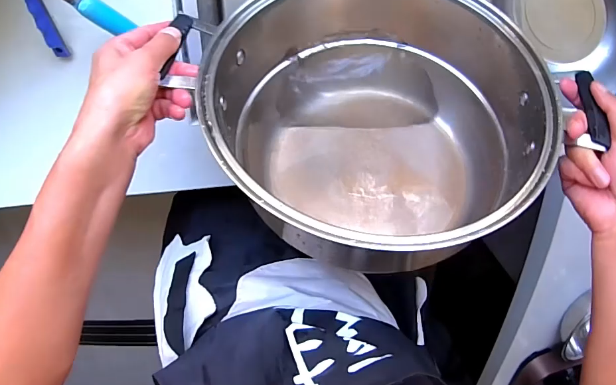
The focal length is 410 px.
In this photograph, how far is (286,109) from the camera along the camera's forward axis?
47.6 cm

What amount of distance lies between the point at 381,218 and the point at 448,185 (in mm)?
94

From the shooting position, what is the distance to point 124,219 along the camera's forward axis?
1510 millimetres

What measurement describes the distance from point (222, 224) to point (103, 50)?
0.31 meters

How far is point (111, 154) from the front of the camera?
273 millimetres

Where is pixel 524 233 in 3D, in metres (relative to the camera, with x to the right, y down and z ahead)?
(0.537, 0.101, 0.909)

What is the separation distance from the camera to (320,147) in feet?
1.55

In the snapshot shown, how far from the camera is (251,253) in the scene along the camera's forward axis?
488mm

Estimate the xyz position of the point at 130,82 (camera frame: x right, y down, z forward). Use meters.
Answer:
(-0.126, -0.079, 0.266)

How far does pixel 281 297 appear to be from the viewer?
1.338ft

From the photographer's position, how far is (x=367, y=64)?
0.46 meters

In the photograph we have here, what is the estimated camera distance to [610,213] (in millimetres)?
269

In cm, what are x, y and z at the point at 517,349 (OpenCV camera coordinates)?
(53.7, 39.3, 88.5)

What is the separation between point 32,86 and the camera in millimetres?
434
